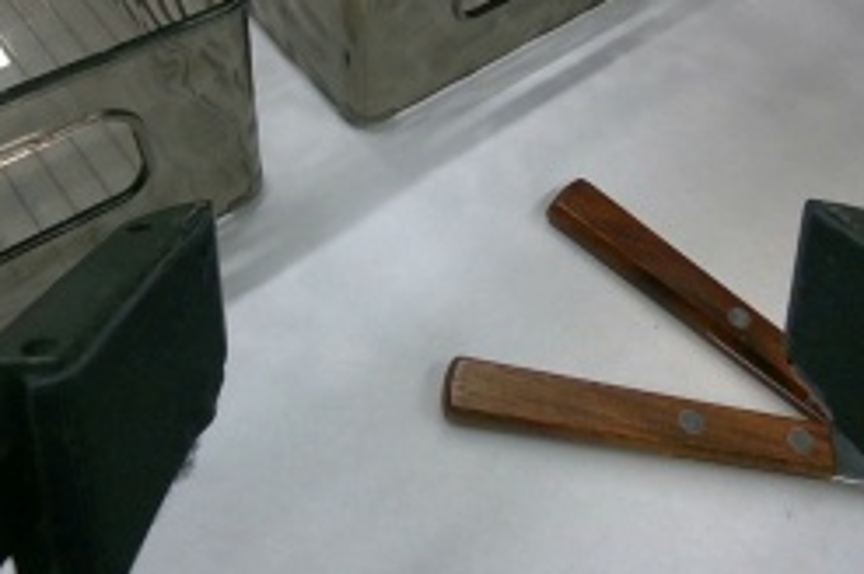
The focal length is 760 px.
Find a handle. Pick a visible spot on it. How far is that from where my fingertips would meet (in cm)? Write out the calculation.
Where the fingertips would meet: at (516, 233), depth ~ 11.2 cm
Handle: at (494, 393), depth ~ 18.6 cm
Forward = object depth - fingertip depth = 18.6 - 11.2 = 7.4 cm
Right of the fingertips ~ 0.2 cm
Down from the fingertips ~ 4.4 cm
Total distance = sqrt(forward**2 + right**2 + down**2) = sqrt(7.4**2 + 0.2**2 + 4.4**2) = 8.6 cm
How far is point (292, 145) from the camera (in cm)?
23.6
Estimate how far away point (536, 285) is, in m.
0.217
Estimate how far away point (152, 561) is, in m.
0.166
